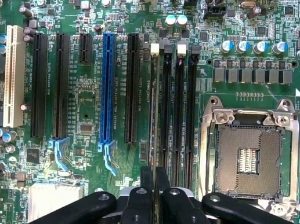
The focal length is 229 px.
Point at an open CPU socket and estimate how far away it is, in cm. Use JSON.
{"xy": [248, 157], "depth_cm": 18.4}
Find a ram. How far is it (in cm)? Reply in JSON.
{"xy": [154, 114], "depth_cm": 19.0}
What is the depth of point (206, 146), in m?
0.187
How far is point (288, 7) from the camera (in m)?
0.183
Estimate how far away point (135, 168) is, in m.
0.194
